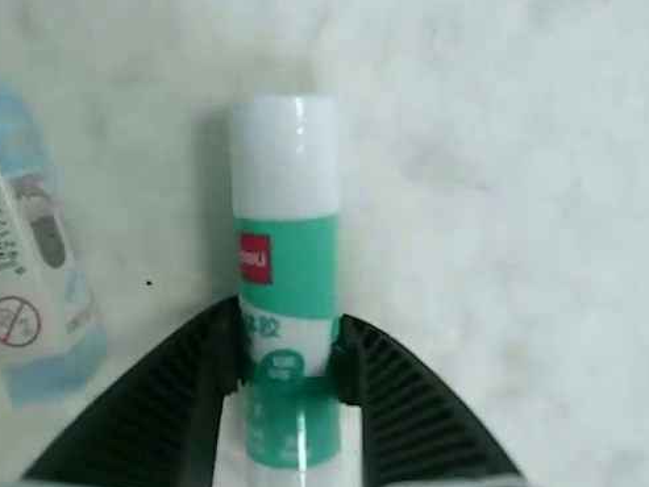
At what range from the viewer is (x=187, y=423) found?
0.307 ft

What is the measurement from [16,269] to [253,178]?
47 mm

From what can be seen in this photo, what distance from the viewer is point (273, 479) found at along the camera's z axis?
0.401 feet

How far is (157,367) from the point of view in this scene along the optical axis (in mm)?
104

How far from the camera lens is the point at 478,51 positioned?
0.382 ft

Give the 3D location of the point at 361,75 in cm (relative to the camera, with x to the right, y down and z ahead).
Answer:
(0.7, -3.3, 11.7)

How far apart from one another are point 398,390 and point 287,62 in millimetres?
66

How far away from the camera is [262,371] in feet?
0.384

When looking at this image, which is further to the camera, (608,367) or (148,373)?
(608,367)

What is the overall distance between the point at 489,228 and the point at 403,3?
0.048 metres

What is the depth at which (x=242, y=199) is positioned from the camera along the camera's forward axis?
112 mm

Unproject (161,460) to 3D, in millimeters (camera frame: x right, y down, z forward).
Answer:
(-23, 31, 86)

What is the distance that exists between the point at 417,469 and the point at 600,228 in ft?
0.223

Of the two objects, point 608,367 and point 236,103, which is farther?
point 608,367

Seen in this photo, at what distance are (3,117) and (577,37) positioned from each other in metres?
0.111

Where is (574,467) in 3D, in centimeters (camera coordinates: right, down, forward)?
(5.7, 5.1, 13.8)

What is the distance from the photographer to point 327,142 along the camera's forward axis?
110mm

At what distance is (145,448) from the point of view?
0.088m

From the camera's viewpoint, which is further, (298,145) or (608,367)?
(608,367)

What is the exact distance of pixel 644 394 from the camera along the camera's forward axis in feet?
0.438

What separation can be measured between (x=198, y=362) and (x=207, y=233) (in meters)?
0.029
